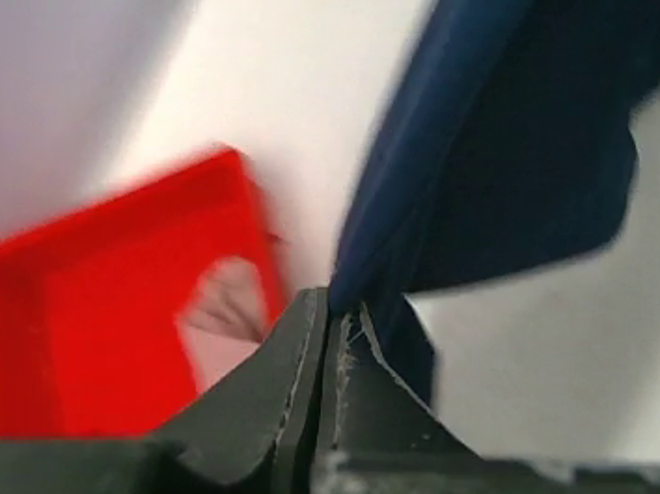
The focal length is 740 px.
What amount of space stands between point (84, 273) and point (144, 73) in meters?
0.206

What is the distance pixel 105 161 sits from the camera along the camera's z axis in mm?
734

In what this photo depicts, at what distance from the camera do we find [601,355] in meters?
0.525

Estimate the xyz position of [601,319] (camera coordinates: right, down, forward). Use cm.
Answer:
(19.8, 5.3, 52.9)

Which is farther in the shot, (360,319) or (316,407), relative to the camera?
(360,319)

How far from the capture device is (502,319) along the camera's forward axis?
1.827 feet

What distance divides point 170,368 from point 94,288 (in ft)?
0.381

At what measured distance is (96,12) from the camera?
27.01 inches

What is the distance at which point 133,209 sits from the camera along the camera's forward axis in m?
0.648

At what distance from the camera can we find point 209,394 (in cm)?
9.3

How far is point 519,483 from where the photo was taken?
0.107 ft

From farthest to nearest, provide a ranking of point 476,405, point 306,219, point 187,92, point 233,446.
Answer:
point 187,92 > point 306,219 > point 476,405 > point 233,446

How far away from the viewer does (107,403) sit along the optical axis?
2.214ft

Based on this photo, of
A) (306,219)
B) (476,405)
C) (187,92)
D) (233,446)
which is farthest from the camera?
(187,92)

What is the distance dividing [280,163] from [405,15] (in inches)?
6.67

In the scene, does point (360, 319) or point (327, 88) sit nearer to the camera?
point (360, 319)

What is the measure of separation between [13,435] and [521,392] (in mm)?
432

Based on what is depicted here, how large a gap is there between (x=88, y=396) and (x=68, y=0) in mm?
358

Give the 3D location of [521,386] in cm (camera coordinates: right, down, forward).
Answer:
(14.2, 10.4, 54.3)

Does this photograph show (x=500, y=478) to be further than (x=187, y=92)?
No

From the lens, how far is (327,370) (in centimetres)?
10.2

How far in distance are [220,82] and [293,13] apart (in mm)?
94

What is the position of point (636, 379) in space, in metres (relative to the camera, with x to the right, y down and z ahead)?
(0.218, 0.094, 0.514)
